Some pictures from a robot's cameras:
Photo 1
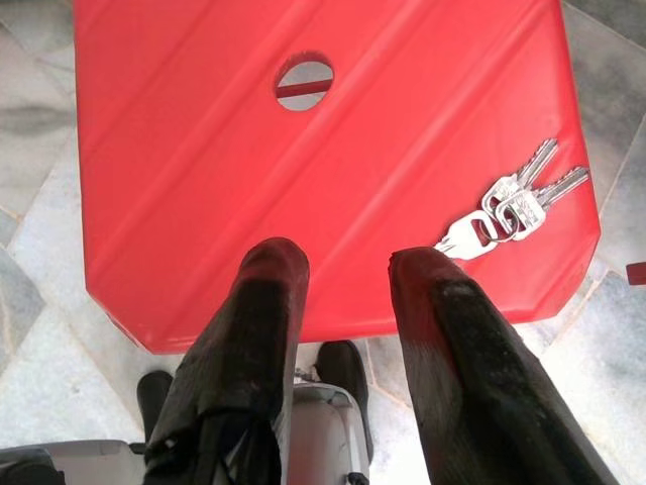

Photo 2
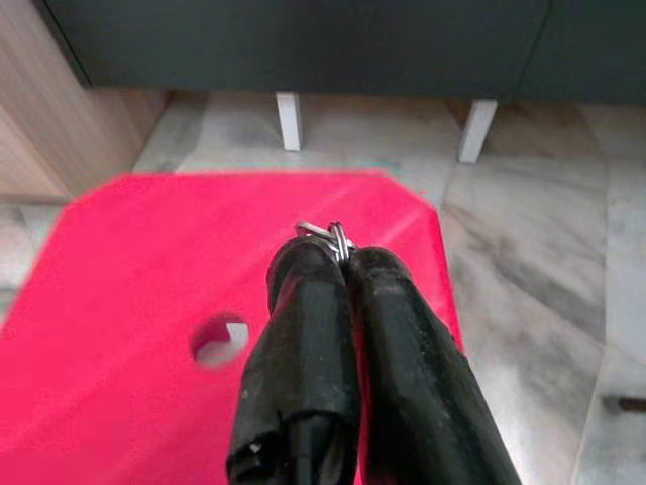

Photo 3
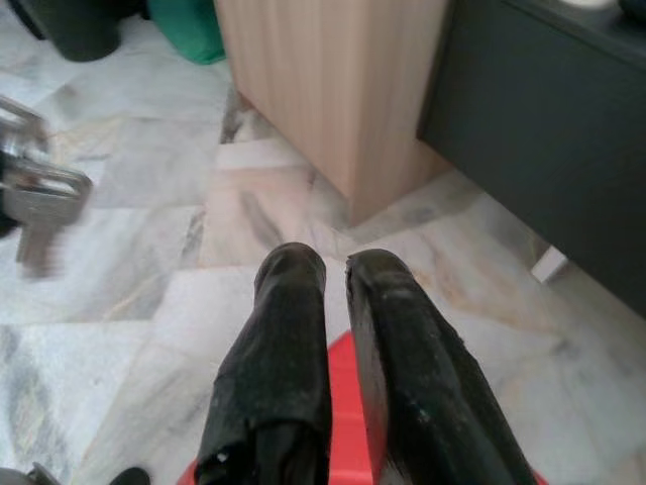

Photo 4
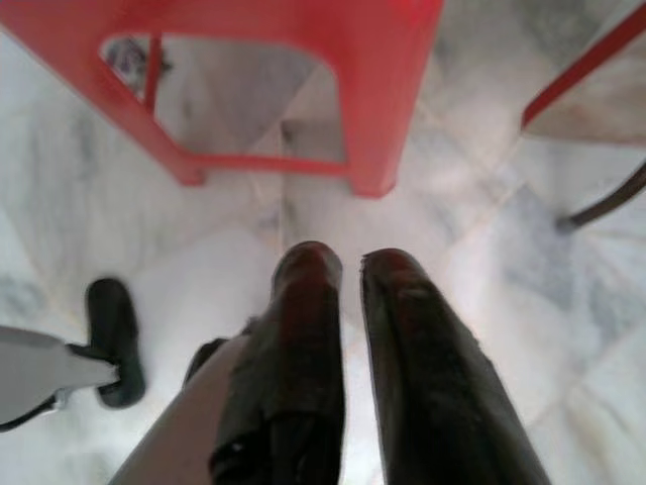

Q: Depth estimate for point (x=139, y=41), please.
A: ~62.6 centimetres.
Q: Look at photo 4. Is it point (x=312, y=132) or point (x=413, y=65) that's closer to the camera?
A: Point (x=413, y=65).
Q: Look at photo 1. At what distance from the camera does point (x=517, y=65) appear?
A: ~19.2 centimetres.
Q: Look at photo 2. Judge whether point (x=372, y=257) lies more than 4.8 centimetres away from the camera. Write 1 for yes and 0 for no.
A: 1
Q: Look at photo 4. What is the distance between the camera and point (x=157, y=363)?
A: ~62.4 centimetres.
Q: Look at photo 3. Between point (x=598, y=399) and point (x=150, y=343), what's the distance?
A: ~93.0 centimetres.
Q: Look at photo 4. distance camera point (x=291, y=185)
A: ~62.4 centimetres.
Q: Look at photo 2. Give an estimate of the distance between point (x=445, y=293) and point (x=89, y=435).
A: ~19.7 centimetres.
